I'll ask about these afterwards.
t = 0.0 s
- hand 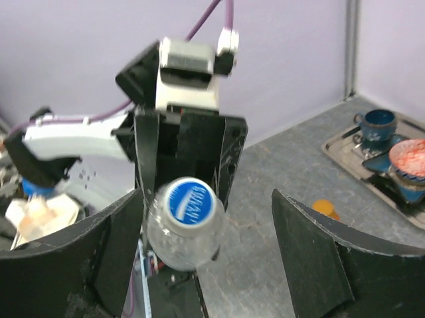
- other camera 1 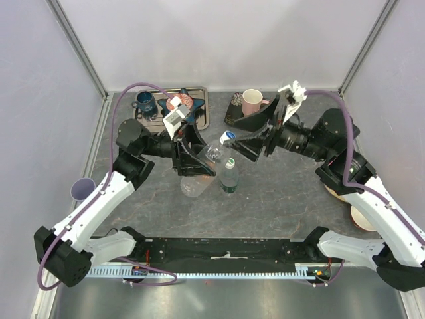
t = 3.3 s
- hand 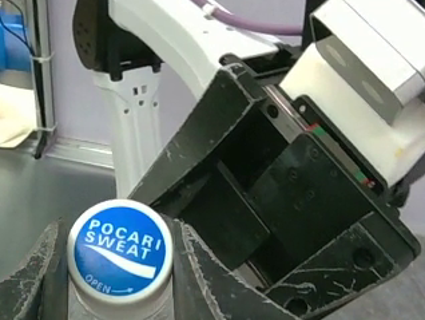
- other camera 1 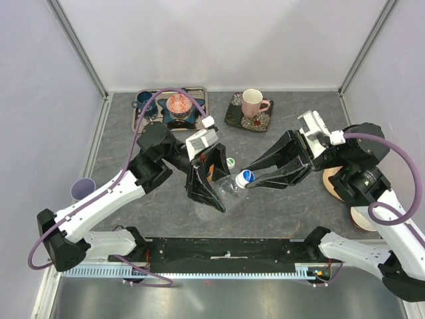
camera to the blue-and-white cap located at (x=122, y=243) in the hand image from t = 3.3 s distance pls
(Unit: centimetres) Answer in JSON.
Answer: {"value_cm": 13.5}
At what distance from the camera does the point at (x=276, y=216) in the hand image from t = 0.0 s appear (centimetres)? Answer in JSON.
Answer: {"value_cm": 14.0}
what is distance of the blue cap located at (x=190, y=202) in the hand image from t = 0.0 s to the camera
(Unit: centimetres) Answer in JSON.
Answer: {"value_cm": 14.4}
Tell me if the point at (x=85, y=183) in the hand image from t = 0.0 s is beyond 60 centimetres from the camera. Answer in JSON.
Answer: {"value": false}
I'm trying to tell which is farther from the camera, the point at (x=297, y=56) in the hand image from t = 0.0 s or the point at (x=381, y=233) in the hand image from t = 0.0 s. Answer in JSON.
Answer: {"value": "point at (x=297, y=56) in the hand image from t = 0.0 s"}
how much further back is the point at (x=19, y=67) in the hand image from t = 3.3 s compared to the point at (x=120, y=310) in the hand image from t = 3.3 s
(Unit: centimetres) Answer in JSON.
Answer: {"value_cm": 95.3}
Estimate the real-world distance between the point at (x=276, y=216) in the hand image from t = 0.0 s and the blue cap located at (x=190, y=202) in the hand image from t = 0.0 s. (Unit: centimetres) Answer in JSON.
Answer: {"value_cm": 4.7}
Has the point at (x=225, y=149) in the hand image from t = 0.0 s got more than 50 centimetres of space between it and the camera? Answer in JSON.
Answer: {"value": false}
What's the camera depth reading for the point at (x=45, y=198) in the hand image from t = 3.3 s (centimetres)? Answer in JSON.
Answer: {"value_cm": 83.3}
